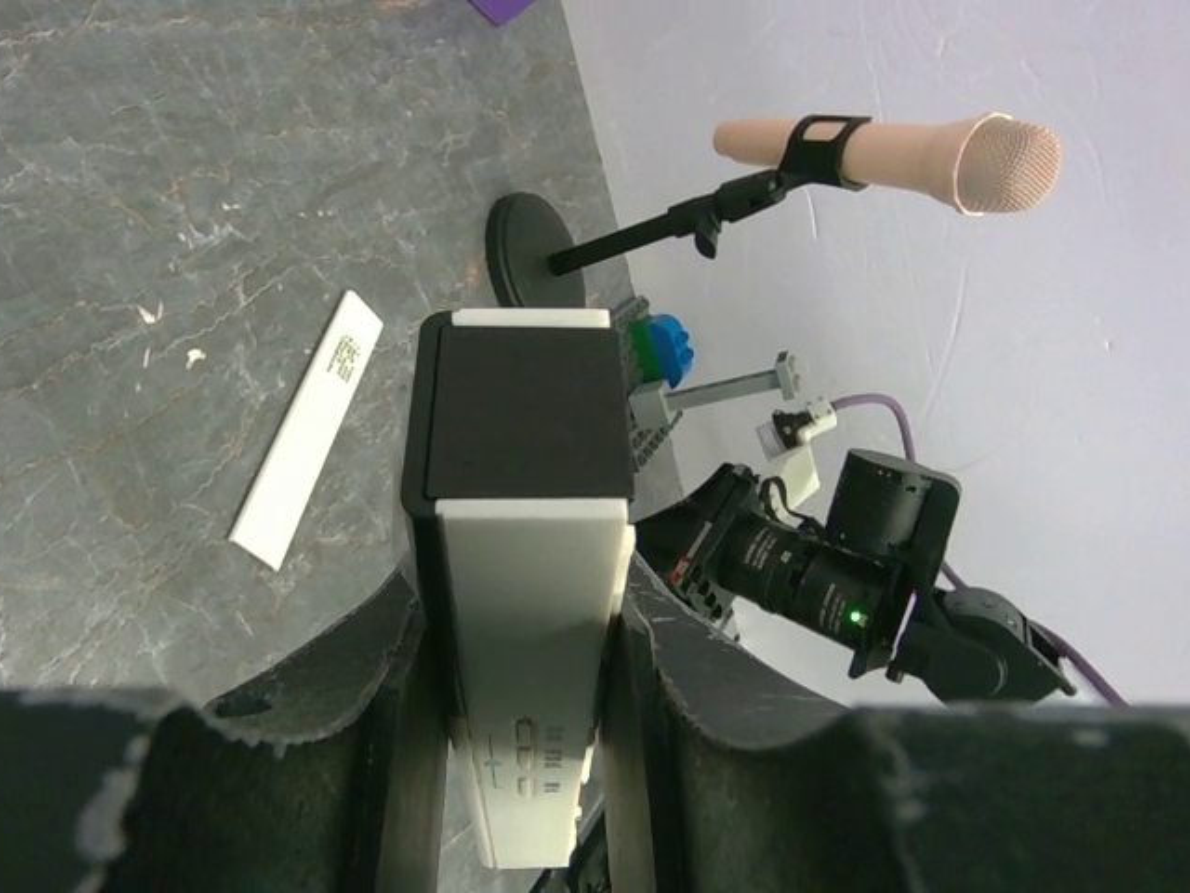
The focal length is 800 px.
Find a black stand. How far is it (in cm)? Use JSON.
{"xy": [538, 261], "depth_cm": 57.6}
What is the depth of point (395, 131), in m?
0.481
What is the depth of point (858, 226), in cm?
69.8
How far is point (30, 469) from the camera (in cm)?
27.5
